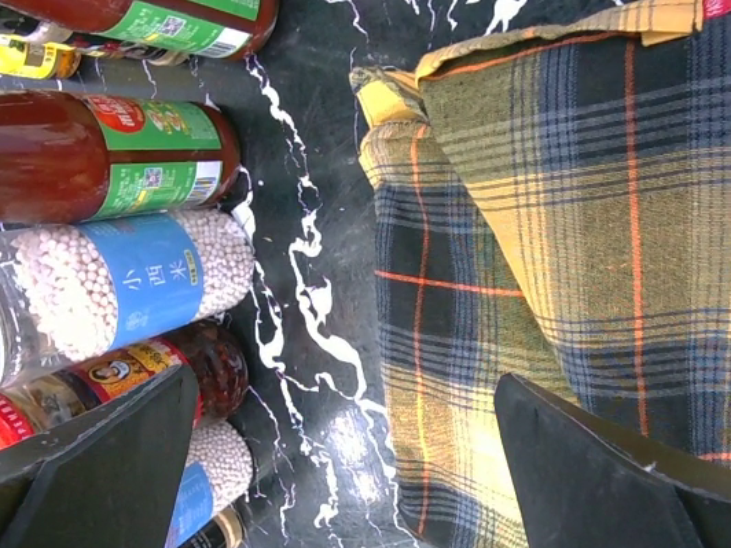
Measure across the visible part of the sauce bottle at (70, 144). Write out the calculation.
Real span ≈ 5.0 cm
Opposite edges: (70, 94), (70, 221)
Span in the image = 221 - 94 = 127 px
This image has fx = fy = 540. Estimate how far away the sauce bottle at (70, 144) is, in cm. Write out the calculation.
Distance = focal length × real span / span in the image = 540 × 5.0 / 127 = 21.3 cm
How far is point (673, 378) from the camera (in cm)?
16.7
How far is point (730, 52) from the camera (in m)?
0.136
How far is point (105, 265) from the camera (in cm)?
21.9
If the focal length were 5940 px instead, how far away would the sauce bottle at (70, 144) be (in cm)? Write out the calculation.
Distance = focal length × real span / span in the image = 5940 × 5.0 / 127 = 233.9 cm
